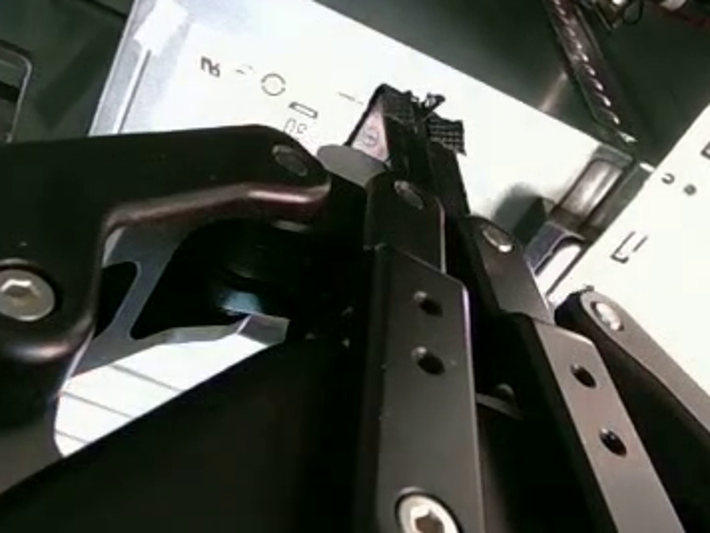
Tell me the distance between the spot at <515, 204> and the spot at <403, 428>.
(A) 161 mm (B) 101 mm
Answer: (A)
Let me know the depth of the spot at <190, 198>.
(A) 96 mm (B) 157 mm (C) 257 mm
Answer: (A)
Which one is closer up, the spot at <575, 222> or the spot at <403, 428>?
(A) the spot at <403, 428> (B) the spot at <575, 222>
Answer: (A)
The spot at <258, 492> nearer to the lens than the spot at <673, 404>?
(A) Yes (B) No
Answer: (A)
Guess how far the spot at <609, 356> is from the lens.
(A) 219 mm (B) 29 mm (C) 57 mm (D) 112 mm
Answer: (D)
